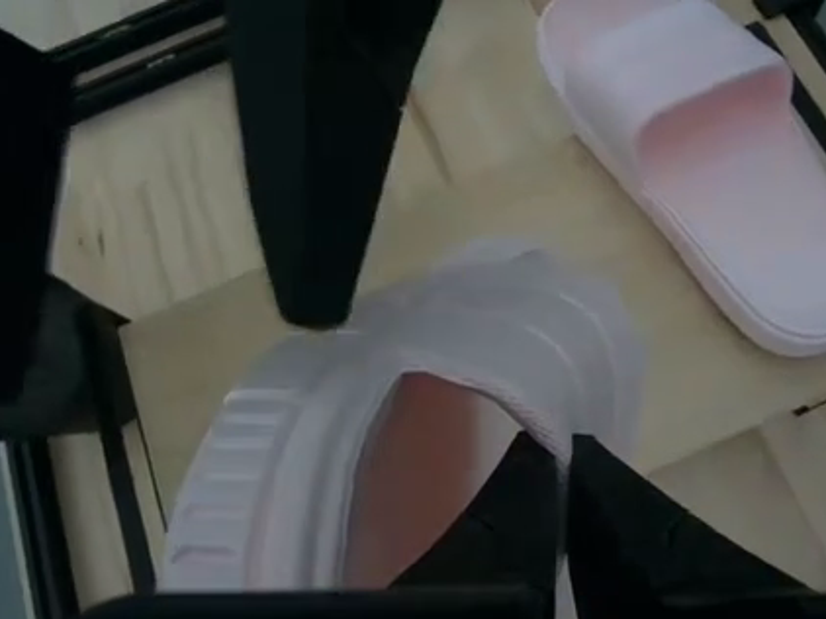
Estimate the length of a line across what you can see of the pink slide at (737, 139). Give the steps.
Real size ≈ 9.4 cm
Edge pixels: (648, 214), (790, 97)
Size in pixels = √((790 - 648)² + (214 - 97)²) = 184 px
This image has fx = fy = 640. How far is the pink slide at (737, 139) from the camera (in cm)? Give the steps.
Depth = focal length × real size / size in pixels = 640 × 9.4 / 184 = 32.7 cm
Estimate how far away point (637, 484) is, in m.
0.082
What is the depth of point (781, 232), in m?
0.317
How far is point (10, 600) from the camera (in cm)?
46.7
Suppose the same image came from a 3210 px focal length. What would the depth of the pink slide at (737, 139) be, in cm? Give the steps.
Depth = focal length × real size / size in pixels = 3210 × 9.4 / 184 = 164.0 cm
